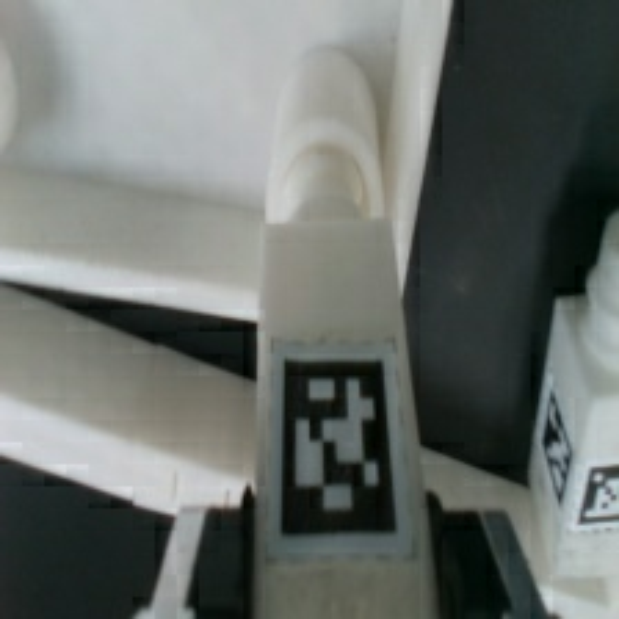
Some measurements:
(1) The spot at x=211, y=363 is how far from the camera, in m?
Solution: 0.195
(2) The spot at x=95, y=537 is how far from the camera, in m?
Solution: 0.245
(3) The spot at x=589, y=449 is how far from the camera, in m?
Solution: 0.162
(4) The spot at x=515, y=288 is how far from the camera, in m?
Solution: 0.174
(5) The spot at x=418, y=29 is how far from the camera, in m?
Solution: 0.125
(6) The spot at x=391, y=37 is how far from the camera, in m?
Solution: 0.136
